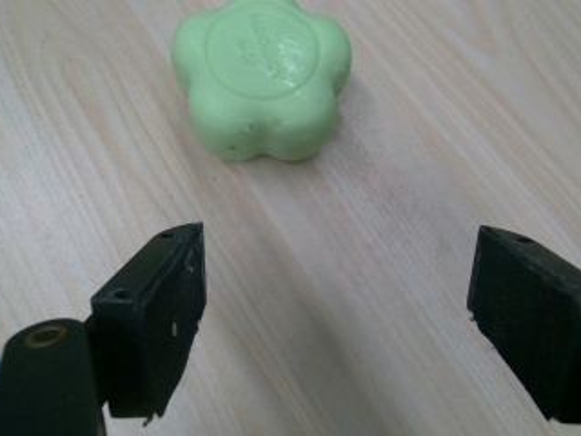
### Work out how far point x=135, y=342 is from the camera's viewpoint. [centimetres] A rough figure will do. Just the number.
7

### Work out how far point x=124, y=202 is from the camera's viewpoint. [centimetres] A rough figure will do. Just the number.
15

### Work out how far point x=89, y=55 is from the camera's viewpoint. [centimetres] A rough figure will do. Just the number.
17

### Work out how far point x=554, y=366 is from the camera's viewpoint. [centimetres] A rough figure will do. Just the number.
7

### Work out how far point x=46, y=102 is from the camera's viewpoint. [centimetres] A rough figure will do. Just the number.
16

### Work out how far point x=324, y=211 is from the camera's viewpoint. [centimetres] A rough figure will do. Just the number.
16

